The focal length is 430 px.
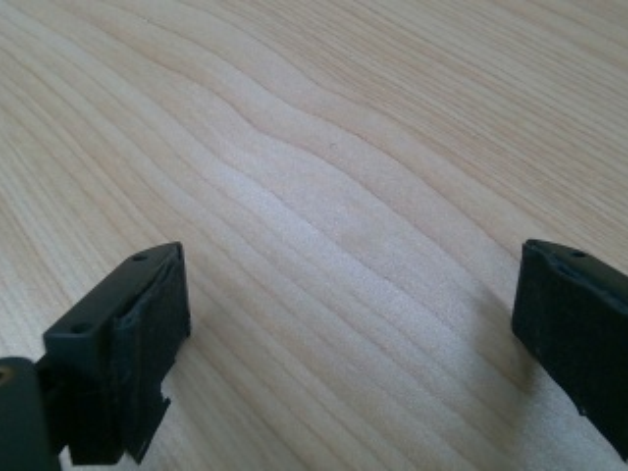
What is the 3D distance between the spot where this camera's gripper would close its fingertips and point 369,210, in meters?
0.02

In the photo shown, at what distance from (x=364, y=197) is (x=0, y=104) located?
12.1cm

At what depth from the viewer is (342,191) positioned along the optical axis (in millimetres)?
122

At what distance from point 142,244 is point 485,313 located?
90 mm

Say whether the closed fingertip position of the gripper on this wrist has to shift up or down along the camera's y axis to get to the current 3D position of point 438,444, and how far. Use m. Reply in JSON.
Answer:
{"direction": "down", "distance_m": 0.036}

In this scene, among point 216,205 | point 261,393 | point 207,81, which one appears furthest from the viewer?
point 207,81

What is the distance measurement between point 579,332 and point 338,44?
0.12 m

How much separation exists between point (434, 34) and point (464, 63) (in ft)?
0.06

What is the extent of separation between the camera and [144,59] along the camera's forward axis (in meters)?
0.15

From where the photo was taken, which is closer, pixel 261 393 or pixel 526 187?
pixel 261 393

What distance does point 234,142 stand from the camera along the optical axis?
0.427 feet

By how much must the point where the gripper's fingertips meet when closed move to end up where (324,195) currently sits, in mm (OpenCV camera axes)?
(-6, -20, 8)

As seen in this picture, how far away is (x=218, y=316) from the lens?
4.07 inches

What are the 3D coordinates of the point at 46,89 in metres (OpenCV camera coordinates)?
(-0.089, -0.049, 0.141)

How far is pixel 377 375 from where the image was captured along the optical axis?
97 millimetres

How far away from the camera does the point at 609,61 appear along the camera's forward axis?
14.9cm

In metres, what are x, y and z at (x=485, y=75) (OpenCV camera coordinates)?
(0.059, -0.055, 0.145)

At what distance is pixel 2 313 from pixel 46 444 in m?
0.08

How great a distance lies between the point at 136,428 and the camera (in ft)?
0.21

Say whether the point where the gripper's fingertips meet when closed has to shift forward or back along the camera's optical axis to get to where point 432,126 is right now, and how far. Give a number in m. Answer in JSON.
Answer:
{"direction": "forward", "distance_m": 0.021}

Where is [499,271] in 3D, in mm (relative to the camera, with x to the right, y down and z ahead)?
(48, 9, 110)

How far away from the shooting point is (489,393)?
0.312 feet

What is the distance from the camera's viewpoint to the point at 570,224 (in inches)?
4.59

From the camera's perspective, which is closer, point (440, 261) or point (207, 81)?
point (440, 261)

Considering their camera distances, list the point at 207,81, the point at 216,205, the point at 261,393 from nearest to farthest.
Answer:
the point at 261,393 → the point at 216,205 → the point at 207,81

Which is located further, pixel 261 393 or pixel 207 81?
pixel 207 81
